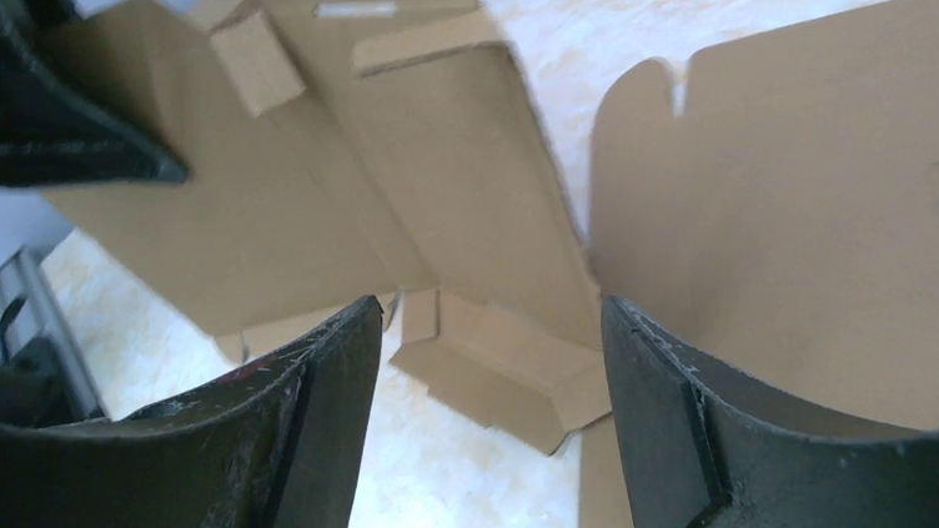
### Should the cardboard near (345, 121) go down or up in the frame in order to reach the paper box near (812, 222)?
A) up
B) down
B

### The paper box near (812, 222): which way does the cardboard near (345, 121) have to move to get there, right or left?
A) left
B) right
B

